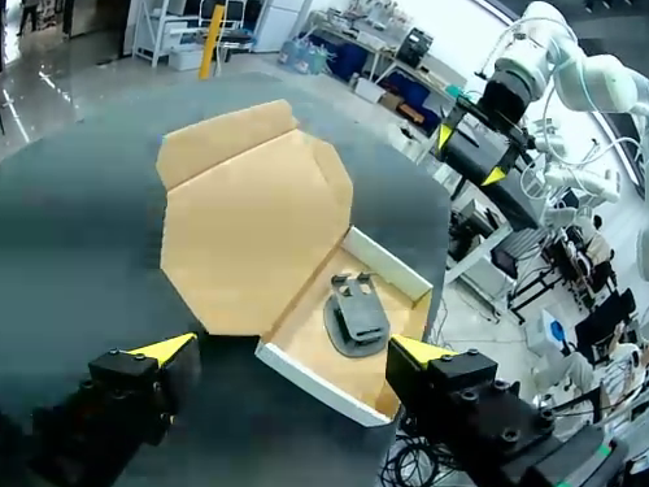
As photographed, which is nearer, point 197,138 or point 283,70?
point 197,138

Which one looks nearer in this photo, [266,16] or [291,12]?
[266,16]

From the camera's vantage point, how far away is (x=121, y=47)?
196.6 centimetres

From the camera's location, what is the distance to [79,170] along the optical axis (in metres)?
0.26

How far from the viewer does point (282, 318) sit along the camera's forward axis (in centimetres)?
26.6

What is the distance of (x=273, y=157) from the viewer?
0.26 meters

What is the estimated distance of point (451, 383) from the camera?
0.07m

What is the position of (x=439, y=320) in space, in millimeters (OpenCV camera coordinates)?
(696, 454, 1500)

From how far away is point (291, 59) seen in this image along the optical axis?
3.23 metres

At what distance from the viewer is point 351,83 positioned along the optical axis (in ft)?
12.57

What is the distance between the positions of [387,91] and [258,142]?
428.3cm

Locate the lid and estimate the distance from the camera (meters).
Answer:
(253, 229), 0.226 meters

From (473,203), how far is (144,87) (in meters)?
3.04

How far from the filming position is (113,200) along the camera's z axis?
0.26 m

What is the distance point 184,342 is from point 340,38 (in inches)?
192.53

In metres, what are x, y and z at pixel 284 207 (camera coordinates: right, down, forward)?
(-0.038, -0.035, 0.261)

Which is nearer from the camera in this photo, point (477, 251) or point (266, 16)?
point (477, 251)

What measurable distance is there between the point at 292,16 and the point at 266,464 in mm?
4965
